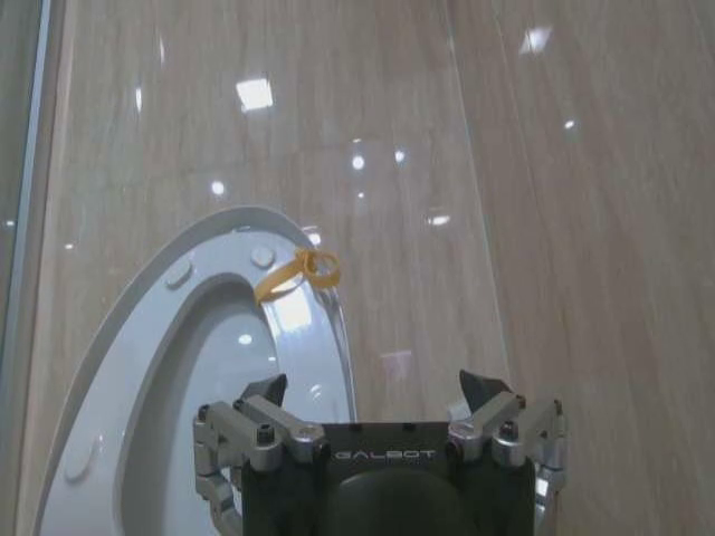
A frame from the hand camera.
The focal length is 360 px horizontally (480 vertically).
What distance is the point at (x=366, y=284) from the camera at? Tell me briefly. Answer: The point at (x=366, y=284) sits about 0.817 m away.
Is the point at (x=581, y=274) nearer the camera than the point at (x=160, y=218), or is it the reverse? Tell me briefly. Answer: Closer: the point at (x=581, y=274)
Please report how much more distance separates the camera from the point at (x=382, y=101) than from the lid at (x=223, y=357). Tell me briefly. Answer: Estimated 0.401 m.
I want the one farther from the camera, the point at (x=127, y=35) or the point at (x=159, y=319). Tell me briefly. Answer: Probably the point at (x=127, y=35).
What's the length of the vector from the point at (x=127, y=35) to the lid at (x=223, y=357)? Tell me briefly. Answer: Roughly 0.919 m in a straight line.
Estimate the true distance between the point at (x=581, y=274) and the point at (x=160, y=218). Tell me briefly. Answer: Around 0.890 m, point to point.
